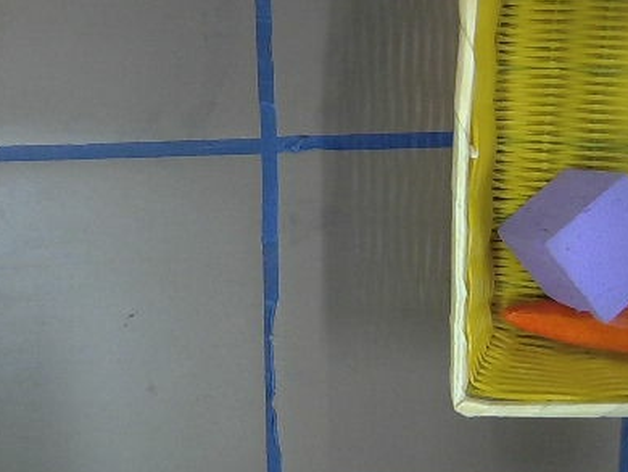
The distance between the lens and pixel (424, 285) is 19.3 inches.
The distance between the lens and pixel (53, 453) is 19.5 inches.
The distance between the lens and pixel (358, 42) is 18.1 inches.
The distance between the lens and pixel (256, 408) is 19.6 inches.
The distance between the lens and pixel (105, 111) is 18.0 inches.
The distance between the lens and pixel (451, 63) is 18.3 inches.
